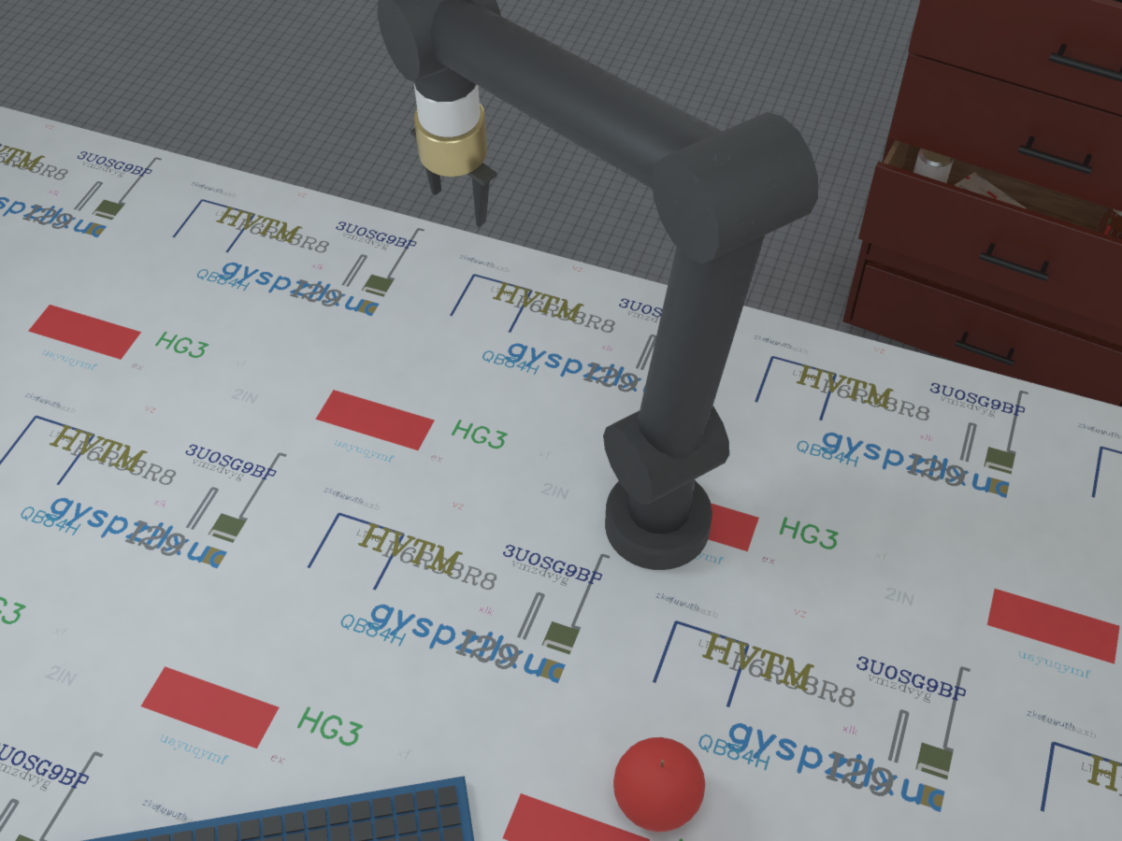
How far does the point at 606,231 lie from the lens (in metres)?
2.717

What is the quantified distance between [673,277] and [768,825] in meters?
0.496

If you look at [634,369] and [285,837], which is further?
[634,369]

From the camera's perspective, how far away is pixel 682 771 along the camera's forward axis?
1.173m

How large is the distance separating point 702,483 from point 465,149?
418 millimetres

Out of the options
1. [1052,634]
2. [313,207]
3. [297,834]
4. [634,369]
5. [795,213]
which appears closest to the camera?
[795,213]

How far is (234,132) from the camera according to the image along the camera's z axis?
9.486 ft

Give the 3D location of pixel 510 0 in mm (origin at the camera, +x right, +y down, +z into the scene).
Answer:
(-116, -960, 3177)

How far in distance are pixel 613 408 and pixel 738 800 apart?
45.4 cm

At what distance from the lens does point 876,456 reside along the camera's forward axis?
1465 mm

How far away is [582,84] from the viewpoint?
1089 millimetres

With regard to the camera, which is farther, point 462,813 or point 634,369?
point 634,369

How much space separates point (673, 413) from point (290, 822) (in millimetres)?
483

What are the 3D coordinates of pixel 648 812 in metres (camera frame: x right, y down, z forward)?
(0.073, 0.329, 1.167)

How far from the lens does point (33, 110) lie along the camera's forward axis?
9.613ft

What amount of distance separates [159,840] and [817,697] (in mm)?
600

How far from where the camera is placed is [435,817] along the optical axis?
1203 mm

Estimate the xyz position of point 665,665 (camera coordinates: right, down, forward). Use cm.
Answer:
(9.8, 23.2, 131.3)

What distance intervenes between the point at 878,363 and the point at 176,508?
2.529 feet

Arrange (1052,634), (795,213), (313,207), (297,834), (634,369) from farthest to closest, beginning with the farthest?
(313,207) > (634,369) > (1052,634) > (297,834) > (795,213)

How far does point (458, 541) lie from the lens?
1.397 meters

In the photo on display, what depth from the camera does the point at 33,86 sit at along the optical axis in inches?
117.28
